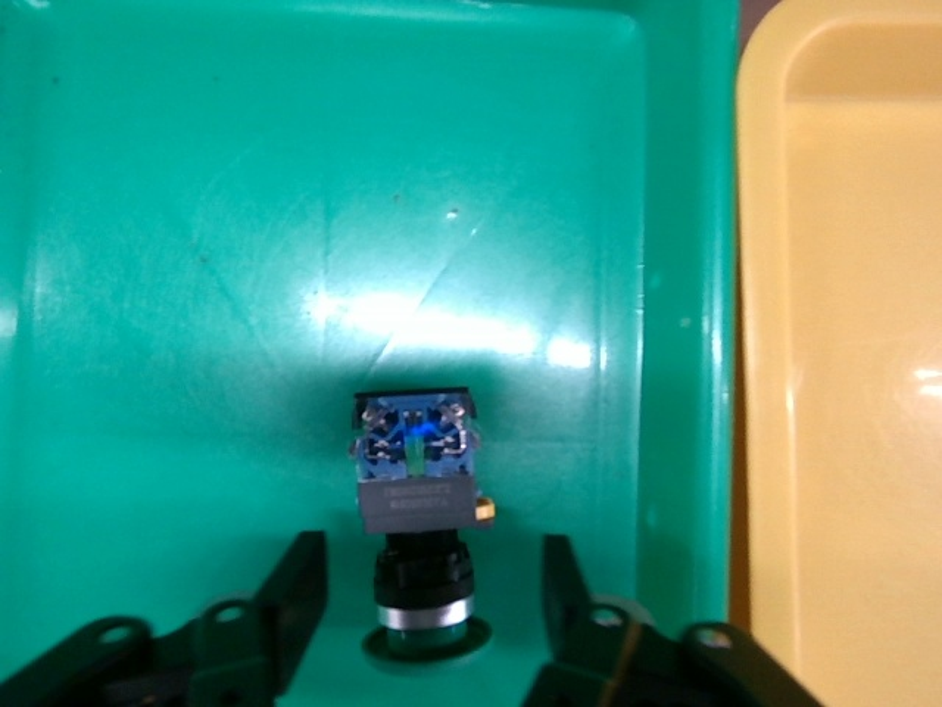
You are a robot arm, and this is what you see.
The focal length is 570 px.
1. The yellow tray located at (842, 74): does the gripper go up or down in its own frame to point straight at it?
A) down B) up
B
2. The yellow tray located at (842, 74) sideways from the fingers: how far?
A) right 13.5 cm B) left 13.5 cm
A
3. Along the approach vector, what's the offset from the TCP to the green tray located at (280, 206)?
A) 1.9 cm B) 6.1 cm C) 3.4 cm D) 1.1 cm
C
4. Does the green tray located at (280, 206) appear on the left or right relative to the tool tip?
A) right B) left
B
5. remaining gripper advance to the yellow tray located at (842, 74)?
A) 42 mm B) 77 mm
A
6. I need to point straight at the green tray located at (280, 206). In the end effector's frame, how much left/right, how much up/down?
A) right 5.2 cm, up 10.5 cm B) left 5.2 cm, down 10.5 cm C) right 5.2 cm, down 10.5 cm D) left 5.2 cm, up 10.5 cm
D
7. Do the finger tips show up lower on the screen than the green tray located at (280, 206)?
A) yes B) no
A
